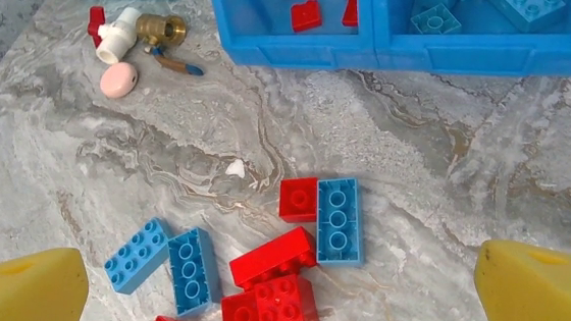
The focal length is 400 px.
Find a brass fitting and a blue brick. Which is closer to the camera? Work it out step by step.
Brass fitting: at (156, 30), depth ≈ 49.2 cm
Blue brick: at (138, 259), depth ≈ 35.1 cm
Depths: 35.1 < 49.2
Closer: blue brick
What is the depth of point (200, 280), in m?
0.320
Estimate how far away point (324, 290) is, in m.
0.300
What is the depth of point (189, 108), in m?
0.449
